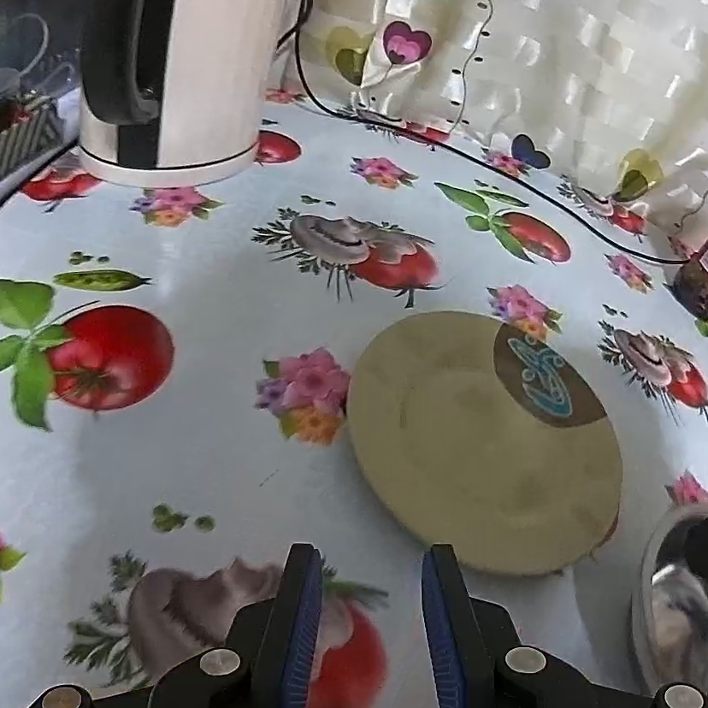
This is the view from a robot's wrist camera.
Prompt: Is the beige plate at (479,434) small enough across to fit a 65 mm opening? Return a boolean.
Response: false

Prompt: What's the depth to the white electric kettle in mm? Reply in plain English.
Response: The camera's distance to the white electric kettle comes out to 251 mm.

Prompt: From where this photo was taken, how far away is the beige plate at (479,434) in mm? Reply in plain English.
Response: The beige plate at (479,434) appears at a camera distance of 262 mm.

